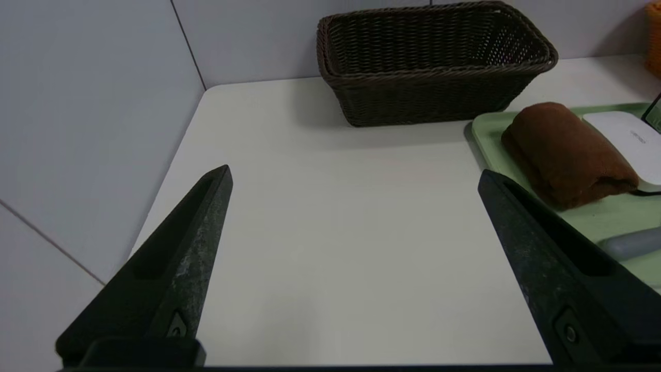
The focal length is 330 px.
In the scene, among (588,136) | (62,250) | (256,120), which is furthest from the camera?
(256,120)

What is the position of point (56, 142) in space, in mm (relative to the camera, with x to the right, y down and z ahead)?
(-238, -36, 289)

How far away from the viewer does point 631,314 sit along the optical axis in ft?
0.211

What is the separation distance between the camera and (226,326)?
0.310 meters

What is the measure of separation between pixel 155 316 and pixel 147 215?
1.315ft

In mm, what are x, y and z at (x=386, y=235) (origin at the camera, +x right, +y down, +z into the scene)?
(64, 56, 361)

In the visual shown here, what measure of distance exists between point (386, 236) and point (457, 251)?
7.3cm

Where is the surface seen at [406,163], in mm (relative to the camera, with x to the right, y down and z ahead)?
(103, -26, 433)

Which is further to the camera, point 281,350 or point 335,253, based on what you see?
point 335,253

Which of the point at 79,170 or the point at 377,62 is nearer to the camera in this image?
the point at 79,170

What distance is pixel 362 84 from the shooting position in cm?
40.1

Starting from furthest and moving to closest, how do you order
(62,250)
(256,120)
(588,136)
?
(256,120), (588,136), (62,250)

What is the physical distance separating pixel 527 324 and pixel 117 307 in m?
0.325

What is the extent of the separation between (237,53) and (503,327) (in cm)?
55.0

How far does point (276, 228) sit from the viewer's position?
38.1 centimetres

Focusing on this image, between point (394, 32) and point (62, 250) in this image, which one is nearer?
point (62, 250)

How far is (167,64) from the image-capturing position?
490 mm

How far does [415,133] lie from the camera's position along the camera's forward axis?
47.5 centimetres

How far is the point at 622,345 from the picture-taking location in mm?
61

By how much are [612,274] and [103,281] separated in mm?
397

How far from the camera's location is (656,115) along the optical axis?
43.7 cm

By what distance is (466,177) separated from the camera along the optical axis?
408 mm
